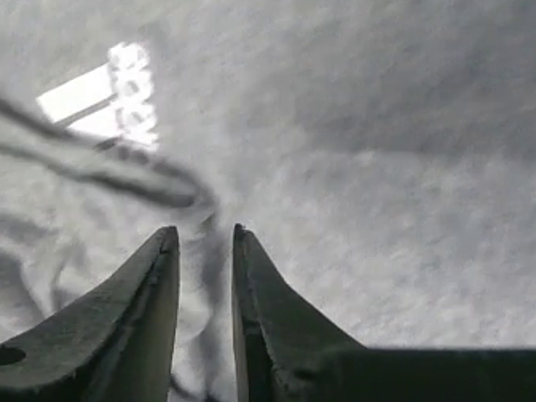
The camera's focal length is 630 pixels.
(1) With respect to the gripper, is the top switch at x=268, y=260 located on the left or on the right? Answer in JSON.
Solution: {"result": null}
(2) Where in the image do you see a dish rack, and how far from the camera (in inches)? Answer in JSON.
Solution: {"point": null, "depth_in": null}
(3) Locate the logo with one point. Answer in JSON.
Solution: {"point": [102, 98]}
